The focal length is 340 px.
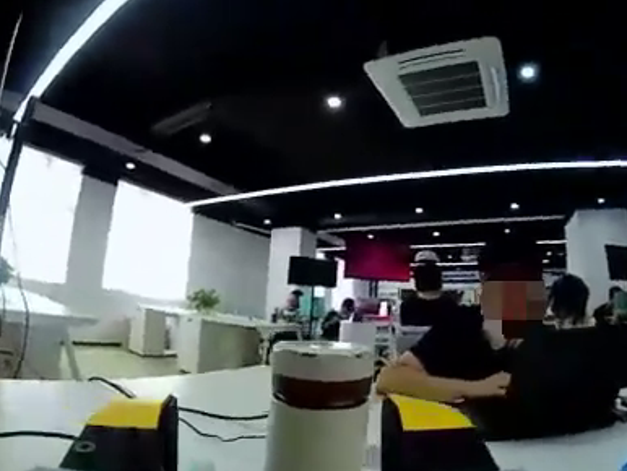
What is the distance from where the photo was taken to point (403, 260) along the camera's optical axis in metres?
3.316

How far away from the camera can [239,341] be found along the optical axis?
409.6 centimetres

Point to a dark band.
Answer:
(322, 393)

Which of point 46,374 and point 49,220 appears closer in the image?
point 46,374

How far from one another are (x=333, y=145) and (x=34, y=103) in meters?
3.610

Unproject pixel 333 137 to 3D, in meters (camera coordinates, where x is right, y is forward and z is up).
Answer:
(0.251, 3.887, 1.143)

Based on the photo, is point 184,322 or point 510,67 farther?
point 184,322

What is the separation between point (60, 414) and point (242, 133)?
3881 millimetres

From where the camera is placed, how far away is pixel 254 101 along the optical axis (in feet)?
10.817

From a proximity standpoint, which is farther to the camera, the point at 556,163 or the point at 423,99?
the point at 556,163

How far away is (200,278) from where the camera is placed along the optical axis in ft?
19.356

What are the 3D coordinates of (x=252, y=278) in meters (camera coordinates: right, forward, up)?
(-1.192, 6.649, -0.847)

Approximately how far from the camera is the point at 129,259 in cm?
482.4

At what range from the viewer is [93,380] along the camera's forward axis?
0.628 m

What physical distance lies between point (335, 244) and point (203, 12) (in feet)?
15.398

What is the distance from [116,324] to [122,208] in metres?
1.833

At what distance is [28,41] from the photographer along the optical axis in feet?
6.154

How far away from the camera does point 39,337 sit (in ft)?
6.306
